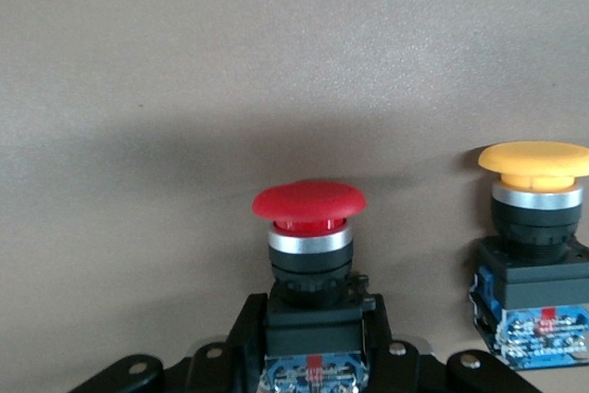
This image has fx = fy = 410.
**Suppose a straight sweep across the picture passes the yellow cap at pixel (541, 167) and then the red-capped button at pixel (308, 207). Does it end on the left or right side?
a) right
b) left**
b

**Two claims: the yellow cap at pixel (541, 167) is to the left of the red-capped button at pixel (308, 207), or the yellow cap at pixel (541, 167) is to the right of the red-capped button at pixel (308, 207), from the camera's view. Which direction appears in the false claim: left or right?
a) right
b) left**
b

